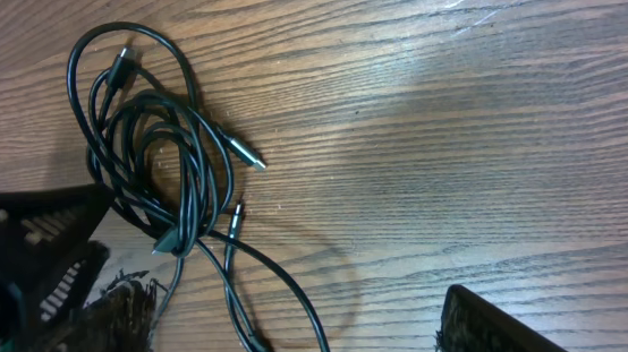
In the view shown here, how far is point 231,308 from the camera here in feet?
0.910

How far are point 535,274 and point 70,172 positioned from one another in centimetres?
34.4

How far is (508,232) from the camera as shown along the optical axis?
201mm

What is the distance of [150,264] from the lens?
29.9 cm

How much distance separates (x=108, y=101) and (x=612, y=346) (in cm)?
34.0

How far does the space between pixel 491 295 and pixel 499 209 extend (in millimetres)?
53

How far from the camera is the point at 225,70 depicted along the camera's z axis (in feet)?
0.752

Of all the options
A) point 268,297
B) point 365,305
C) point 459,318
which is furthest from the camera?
point 268,297

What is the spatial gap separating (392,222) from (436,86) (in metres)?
0.081

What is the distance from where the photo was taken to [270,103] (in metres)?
0.225

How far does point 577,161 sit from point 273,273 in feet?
0.627

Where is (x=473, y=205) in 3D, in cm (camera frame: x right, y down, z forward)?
(8.7, 1.6, 20.3)

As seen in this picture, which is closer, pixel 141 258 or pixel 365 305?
pixel 365 305

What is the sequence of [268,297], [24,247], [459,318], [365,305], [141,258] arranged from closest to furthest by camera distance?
[459,318] < [24,247] < [365,305] < [268,297] < [141,258]

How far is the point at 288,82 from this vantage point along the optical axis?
218 mm

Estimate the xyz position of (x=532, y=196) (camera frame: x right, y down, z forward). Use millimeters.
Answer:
(112, 10, 192)

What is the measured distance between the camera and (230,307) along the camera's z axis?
0.277 m

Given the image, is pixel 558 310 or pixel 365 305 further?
pixel 365 305

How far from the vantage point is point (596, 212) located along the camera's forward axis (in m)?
0.185

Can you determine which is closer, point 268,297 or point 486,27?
point 486,27

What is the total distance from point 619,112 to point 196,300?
29.4 cm

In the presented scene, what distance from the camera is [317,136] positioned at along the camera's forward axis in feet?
0.726

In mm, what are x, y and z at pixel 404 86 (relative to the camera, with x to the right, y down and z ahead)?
(48, -48, 198)
